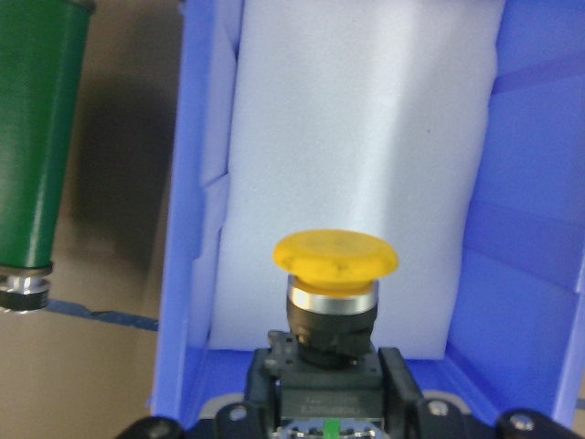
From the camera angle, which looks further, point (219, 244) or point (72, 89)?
point (219, 244)

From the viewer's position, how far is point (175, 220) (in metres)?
0.19

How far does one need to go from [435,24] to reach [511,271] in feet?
0.58

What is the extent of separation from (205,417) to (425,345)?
0.25m

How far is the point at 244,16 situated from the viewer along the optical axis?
285mm

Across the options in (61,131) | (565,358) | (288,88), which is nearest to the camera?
(565,358)

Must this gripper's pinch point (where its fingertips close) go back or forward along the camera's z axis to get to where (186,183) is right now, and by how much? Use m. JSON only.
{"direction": "forward", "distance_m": 0.026}

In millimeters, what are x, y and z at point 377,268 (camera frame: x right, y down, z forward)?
(27, 16, 139)

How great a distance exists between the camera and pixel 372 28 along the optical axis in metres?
0.29

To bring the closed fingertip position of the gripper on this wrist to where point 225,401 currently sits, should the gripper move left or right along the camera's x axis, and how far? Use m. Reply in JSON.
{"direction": "left", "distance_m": 0.033}

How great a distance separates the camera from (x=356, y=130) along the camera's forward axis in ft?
1.00

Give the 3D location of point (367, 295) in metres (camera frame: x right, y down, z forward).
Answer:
(0.024, 0.025, 0.140)

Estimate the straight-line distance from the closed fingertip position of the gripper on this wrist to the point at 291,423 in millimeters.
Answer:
31

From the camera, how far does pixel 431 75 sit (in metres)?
0.30

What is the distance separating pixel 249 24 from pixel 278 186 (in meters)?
0.11

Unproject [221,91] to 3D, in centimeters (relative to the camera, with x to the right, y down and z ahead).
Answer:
(-4.0, -7.1, 23.5)

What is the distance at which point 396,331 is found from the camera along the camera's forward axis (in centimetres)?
32.8

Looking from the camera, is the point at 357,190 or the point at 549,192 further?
the point at 357,190

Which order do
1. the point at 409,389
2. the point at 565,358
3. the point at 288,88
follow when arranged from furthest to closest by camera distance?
the point at 288,88 → the point at 565,358 → the point at 409,389

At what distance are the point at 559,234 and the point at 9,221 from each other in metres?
0.30

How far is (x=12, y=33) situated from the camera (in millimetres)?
222

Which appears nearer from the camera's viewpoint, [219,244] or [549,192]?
[549,192]

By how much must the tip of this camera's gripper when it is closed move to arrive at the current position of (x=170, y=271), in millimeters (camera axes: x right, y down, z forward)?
(-67, -34, 31)

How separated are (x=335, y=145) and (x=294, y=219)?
2.36 inches

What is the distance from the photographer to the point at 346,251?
14.4 centimetres

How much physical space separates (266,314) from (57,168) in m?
0.17

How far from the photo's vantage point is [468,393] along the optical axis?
293 mm
